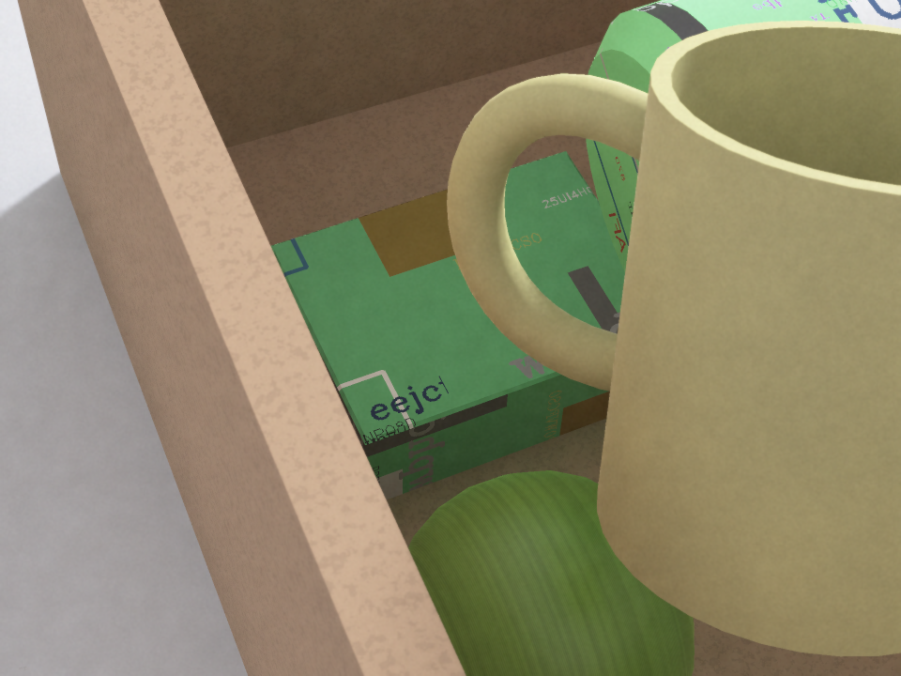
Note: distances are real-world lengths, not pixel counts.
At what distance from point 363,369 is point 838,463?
0.178 meters

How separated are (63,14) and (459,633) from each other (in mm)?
140

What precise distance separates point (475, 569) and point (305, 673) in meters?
0.070

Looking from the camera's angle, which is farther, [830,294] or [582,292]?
[582,292]

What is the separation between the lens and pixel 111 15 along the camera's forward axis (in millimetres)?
266

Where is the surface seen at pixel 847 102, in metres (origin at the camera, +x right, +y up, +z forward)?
(0.066, 0.039, 0.275)

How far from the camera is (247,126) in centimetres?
47.1

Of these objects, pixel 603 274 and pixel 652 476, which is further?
pixel 603 274

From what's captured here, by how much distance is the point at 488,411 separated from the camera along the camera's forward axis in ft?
1.292

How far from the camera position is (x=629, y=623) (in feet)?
1.057

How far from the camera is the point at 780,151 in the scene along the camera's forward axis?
0.278 meters

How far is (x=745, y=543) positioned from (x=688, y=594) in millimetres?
15

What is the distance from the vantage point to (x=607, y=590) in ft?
1.058

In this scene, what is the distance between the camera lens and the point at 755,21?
30.1 centimetres

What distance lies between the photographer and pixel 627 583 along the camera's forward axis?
325 mm

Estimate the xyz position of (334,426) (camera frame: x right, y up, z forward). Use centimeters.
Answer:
(-1.5, -1.2, 22.1)

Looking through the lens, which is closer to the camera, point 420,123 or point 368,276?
point 368,276

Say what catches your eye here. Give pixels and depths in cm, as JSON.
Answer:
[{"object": "mug", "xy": [733, 321], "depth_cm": 23.0}]
